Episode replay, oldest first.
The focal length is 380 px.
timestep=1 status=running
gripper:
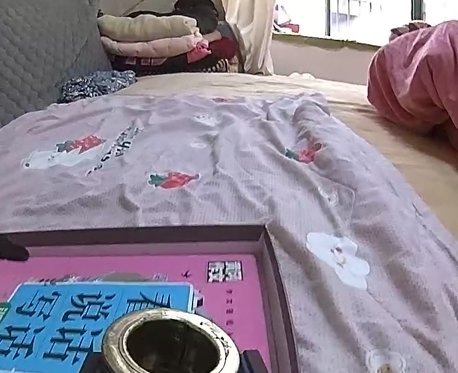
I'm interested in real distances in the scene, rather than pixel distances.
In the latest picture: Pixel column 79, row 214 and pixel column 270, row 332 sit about 30.8 cm from each other.
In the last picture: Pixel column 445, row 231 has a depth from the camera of 44.3 cm.
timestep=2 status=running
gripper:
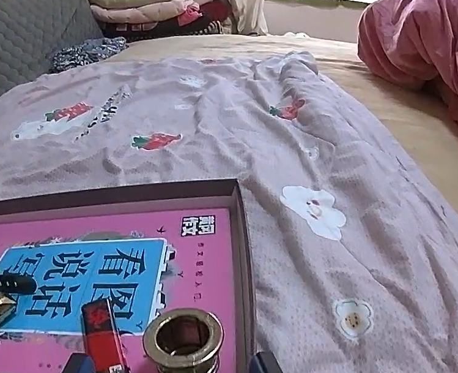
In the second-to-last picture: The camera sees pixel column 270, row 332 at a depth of 25.4 cm.
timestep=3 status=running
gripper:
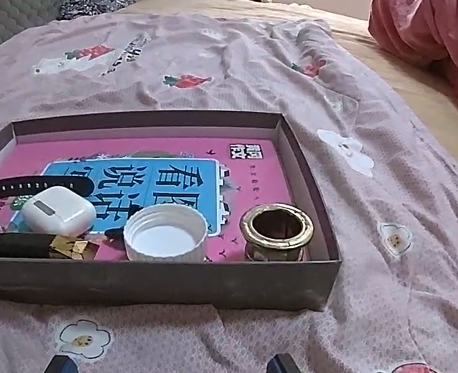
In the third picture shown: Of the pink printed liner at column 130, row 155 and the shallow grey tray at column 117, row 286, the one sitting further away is the pink printed liner.
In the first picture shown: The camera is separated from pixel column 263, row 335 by 25.2 cm.
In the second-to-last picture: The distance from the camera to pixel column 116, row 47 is 151.0 cm.
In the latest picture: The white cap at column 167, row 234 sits 22.6 cm from the camera.
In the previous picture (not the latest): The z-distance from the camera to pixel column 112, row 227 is 35.3 cm.
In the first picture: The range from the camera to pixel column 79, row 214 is 45.5 cm.
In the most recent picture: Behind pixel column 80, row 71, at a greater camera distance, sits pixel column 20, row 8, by 42.1 cm.
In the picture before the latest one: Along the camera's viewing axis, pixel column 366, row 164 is 42.1 cm out.
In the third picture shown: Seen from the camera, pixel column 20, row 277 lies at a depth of 19.7 cm.
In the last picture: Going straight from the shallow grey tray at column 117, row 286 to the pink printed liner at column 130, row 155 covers 18.4 cm.
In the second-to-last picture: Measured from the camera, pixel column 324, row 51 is 130.5 cm away.
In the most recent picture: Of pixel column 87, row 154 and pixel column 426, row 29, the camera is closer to pixel column 87, row 154.
